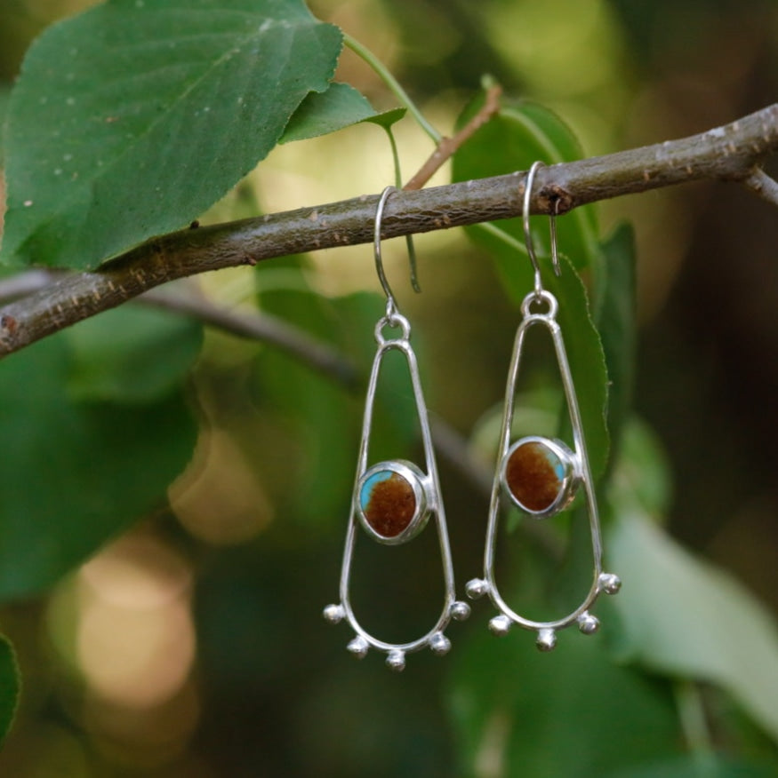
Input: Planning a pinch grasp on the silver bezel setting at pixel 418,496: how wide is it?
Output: 9mm.
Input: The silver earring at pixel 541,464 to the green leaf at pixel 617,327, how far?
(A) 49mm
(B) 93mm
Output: (A)
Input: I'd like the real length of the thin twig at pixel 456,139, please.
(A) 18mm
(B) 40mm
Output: (A)
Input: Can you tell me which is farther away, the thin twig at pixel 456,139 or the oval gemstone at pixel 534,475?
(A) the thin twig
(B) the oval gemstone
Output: (A)
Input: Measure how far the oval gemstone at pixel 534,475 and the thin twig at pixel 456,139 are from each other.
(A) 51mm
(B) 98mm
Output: (A)
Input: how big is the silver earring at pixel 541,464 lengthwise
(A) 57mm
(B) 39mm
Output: (A)
